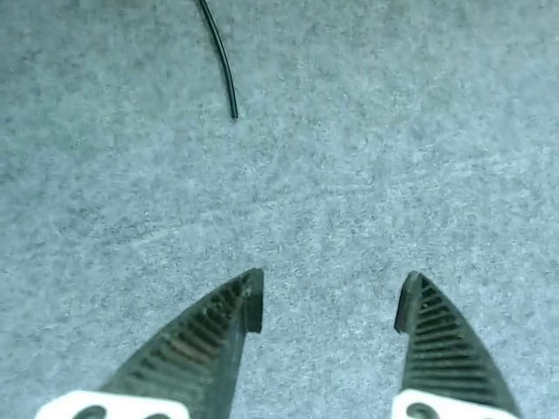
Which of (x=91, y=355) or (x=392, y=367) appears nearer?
(x=91, y=355)

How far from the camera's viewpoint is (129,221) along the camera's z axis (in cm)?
22.9

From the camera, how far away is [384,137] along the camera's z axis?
254 mm

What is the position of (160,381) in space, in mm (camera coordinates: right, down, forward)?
(-27, 36, 83)

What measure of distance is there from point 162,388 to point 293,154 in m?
0.181

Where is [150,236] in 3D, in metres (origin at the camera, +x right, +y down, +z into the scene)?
(-0.081, 0.015, 0.230)

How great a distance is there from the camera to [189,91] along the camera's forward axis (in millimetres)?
239

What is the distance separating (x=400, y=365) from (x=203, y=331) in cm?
18.5

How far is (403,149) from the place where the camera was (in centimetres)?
25.6

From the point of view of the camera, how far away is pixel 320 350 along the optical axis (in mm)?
239

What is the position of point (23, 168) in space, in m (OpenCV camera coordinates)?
(-0.151, -0.024, 0.223)

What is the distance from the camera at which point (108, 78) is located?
23.3 cm

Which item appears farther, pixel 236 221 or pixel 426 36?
pixel 426 36

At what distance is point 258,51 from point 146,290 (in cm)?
16.0

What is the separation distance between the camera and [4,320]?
0.216 m

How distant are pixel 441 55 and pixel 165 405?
0.267 metres

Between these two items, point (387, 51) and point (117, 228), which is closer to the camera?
point (117, 228)

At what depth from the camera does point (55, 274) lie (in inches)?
8.71

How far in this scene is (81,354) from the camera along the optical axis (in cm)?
22.0

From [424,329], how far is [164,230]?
170 mm

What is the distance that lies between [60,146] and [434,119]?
0.756ft
